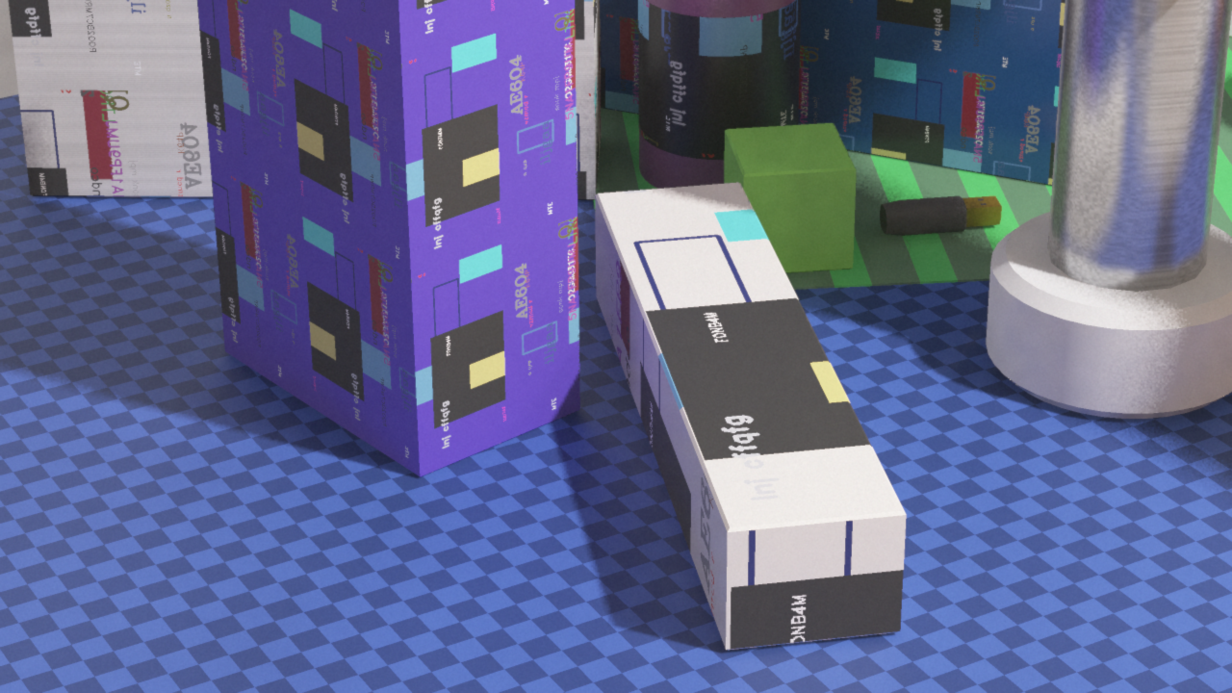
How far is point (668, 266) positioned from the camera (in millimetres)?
843

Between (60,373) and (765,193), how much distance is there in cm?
22.3

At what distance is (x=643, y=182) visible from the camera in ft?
3.214

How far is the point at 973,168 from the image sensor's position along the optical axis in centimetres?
98.3

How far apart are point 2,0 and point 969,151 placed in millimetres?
556

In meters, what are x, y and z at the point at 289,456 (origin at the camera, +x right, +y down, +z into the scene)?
(-0.092, 0.031, 0.822)

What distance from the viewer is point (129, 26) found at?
94.2 cm

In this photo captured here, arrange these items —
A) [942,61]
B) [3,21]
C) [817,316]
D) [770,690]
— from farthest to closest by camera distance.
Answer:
[3,21]
[942,61]
[817,316]
[770,690]

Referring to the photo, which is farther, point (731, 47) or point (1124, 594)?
point (731, 47)

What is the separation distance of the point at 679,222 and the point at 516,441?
0.292 ft

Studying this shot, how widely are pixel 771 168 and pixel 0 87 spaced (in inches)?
22.77

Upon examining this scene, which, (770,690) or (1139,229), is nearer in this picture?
(770,690)

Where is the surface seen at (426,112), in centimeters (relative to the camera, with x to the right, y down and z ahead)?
(-5.0, -6.2, 76.3)

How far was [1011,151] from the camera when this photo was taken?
97.5 cm

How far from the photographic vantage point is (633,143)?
1.007m

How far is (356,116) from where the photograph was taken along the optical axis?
776 millimetres

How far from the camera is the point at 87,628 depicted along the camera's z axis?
29.37 inches
